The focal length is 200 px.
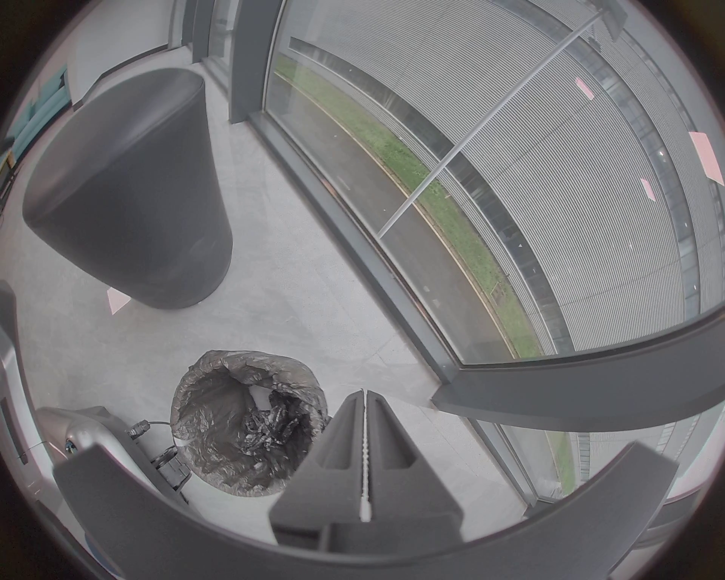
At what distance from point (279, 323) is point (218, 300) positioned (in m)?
0.186

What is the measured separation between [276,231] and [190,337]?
40.4 centimetres

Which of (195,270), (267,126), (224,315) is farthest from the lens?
(267,126)

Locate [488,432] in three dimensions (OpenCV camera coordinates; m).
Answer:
(0.513, 0.575, 0.595)

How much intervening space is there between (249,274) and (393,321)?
470 mm

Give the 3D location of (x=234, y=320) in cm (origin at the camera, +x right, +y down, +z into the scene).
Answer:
(-34.1, 7.8, 46.3)

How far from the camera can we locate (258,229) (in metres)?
0.567

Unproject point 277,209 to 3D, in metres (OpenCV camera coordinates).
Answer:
(-0.292, -0.281, 0.612)

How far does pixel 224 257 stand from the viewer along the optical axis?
1.355 feet

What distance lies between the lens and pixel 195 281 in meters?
0.341

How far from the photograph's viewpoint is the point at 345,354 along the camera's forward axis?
21.62 inches

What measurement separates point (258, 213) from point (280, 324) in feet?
1.237

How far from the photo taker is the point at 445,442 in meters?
0.566

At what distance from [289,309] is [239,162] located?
2.062 feet

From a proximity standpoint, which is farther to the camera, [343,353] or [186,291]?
[343,353]

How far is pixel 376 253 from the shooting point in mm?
651

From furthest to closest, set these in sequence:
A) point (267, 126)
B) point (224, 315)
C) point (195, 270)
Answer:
point (267, 126) > point (224, 315) > point (195, 270)

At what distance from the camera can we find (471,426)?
62.1cm

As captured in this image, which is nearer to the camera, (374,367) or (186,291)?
(186,291)

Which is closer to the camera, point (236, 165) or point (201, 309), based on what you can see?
point (201, 309)

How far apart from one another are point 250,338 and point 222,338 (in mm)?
76

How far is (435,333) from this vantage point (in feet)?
2.065

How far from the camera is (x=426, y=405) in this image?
0.584m
